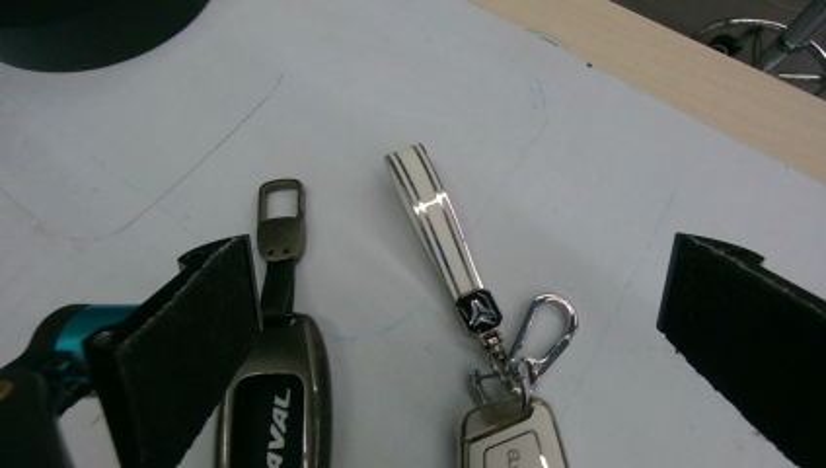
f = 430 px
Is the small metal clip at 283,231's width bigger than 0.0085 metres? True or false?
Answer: True
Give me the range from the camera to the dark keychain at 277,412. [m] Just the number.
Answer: 0.149
